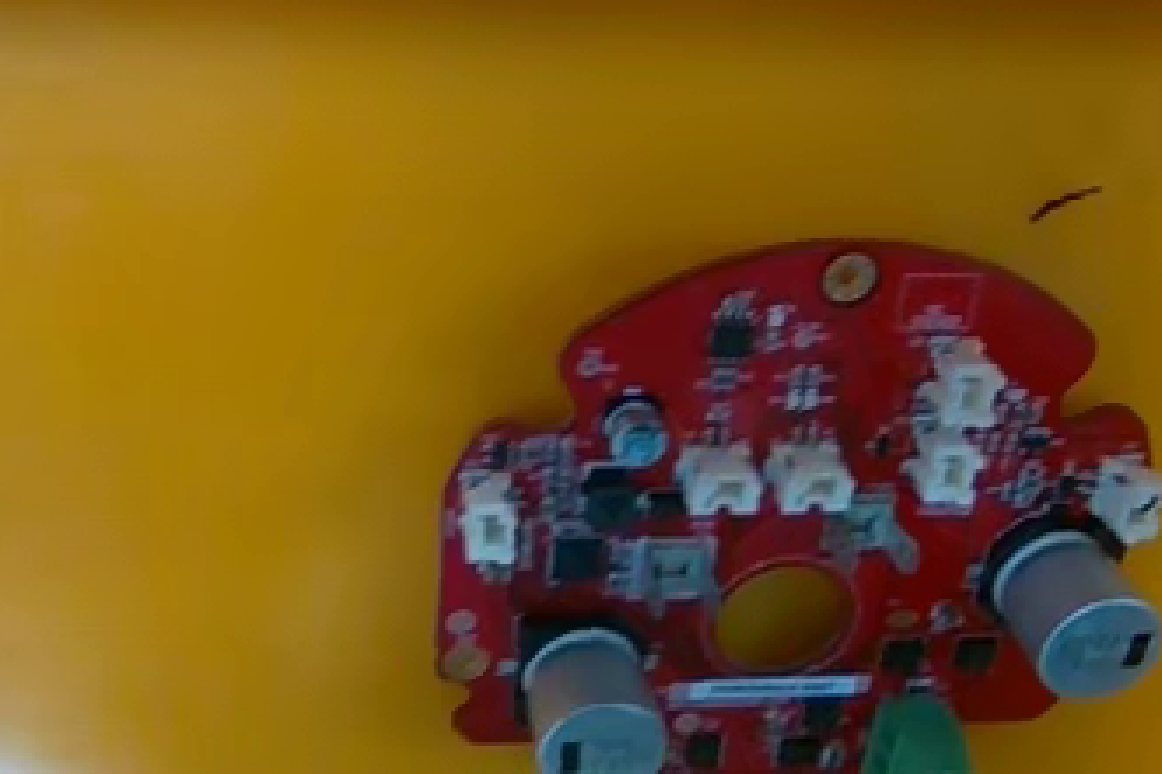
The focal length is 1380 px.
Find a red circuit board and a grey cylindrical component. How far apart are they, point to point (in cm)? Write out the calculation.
Red circuit board: pixel (785, 341), depth ≈ 16.2 cm
Grey cylindrical component: pixel (593, 716), depth ≈ 16.5 cm
Gap in the image plane ≈ 5.0 cm
Depth gap = 16.5 − 16.2 = 0.3 cm
Distance = √(gap in the image plane² + depth gap²) = √(5.0² + 0.3²) = 5.0 cm
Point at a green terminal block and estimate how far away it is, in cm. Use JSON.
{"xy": [915, 768], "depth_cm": 18.3}
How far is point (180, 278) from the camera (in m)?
0.17
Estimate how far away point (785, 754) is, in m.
0.19
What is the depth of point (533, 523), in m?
0.17
